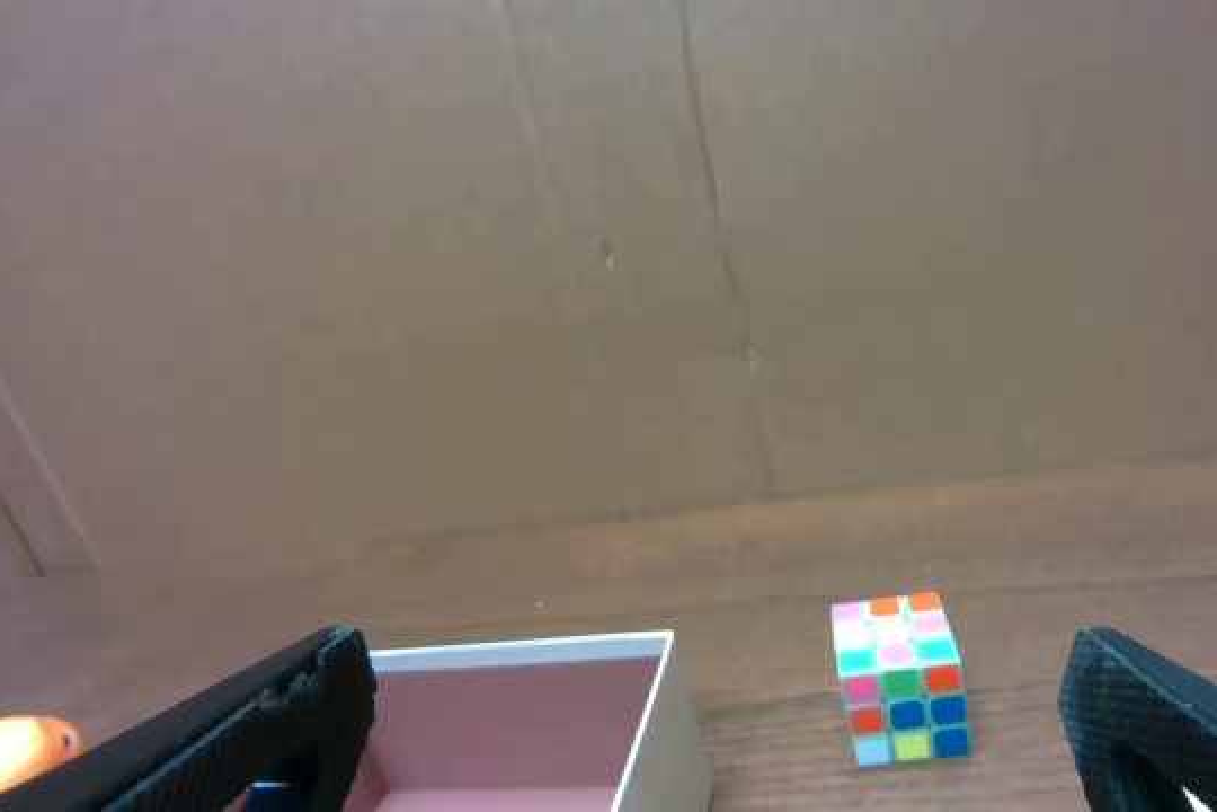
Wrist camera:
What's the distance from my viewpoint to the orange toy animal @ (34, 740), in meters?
0.426 m

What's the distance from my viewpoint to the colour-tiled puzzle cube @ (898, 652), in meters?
0.346 m

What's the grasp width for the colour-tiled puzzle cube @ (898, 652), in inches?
2.1 in

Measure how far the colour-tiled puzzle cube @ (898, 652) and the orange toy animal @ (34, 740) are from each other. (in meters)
0.498 m

